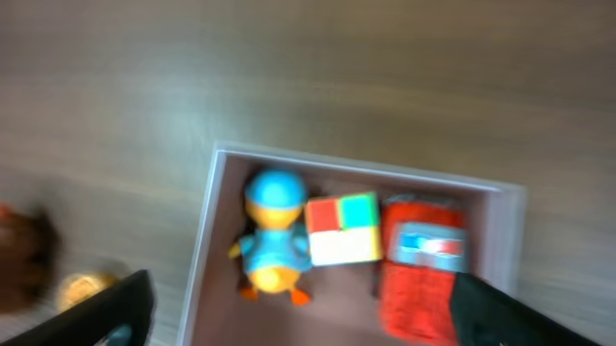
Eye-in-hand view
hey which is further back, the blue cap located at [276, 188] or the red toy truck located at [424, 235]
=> blue cap
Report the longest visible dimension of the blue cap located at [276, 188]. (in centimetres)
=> 5.2
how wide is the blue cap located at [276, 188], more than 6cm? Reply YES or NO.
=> NO.
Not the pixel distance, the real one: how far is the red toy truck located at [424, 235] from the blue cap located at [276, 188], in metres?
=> 0.122
